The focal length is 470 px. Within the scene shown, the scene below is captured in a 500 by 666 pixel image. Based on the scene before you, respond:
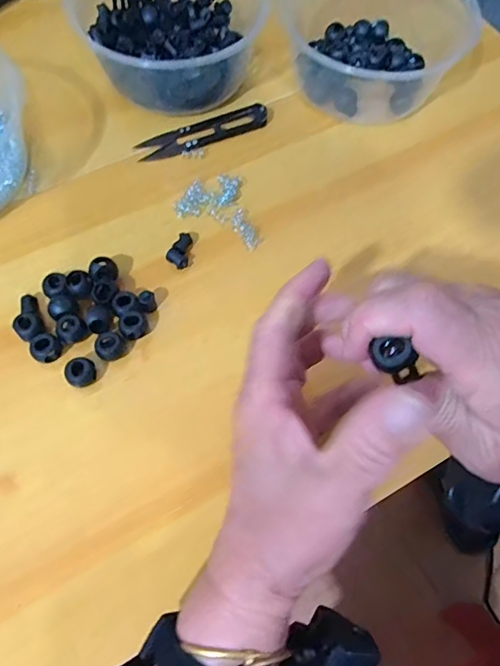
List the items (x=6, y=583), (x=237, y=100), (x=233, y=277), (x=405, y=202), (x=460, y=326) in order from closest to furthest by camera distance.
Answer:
(x=460, y=326), (x=6, y=583), (x=233, y=277), (x=405, y=202), (x=237, y=100)

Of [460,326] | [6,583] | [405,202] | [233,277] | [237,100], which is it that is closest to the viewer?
[460,326]

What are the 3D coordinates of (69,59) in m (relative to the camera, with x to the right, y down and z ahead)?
(-0.143, -0.216, 0.395)

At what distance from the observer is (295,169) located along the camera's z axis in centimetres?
34.9

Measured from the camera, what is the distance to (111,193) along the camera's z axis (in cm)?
33.6

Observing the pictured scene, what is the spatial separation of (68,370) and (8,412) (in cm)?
4.3

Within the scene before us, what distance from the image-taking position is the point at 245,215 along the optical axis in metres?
0.33

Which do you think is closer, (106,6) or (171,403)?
(171,403)

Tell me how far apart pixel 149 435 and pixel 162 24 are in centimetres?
32.1

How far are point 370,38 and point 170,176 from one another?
7.88 inches

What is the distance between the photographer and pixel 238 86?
0.37m

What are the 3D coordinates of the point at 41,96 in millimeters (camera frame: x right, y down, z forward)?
(-160, -179, 377)

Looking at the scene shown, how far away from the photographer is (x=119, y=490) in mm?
247

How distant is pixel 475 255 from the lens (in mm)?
319

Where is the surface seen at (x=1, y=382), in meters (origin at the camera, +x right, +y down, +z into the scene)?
(-0.146, 0.030, 0.274)

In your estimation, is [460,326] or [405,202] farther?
[405,202]

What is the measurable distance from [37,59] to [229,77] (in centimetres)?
15.9

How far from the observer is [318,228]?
0.33 metres

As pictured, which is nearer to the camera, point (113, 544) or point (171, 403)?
point (113, 544)

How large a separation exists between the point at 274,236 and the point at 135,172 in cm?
11.1

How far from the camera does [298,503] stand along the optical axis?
0.15m

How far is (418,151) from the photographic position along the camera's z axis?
0.36 meters

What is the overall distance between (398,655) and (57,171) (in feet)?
2.34
